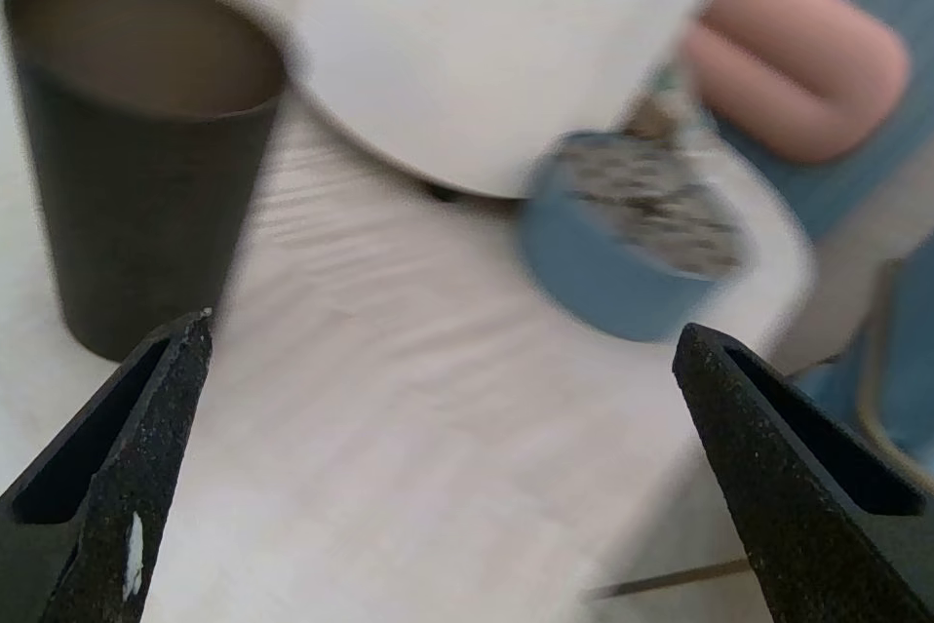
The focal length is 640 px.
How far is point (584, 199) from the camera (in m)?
0.332
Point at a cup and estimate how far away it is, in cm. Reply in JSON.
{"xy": [137, 184], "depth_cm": 17.9}
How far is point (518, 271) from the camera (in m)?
0.367
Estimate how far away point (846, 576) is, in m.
0.074
